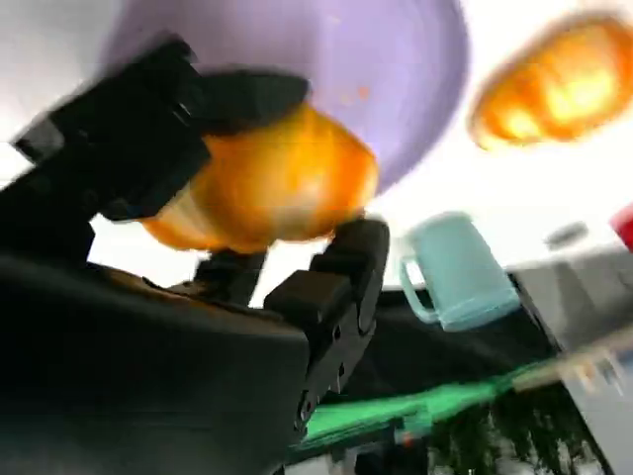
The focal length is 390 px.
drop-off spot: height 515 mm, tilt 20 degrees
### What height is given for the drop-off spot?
The height given for the drop-off spot is 515 mm.

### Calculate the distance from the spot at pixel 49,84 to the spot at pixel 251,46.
99 millimeters

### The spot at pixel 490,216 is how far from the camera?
424 millimeters

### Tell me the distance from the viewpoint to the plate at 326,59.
210 millimeters

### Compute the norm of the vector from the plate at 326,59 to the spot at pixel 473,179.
203 millimeters

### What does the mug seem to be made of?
The mug seems to be made of ceramic or plastic.

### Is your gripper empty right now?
No, the gripper is holding something.

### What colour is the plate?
Light purple

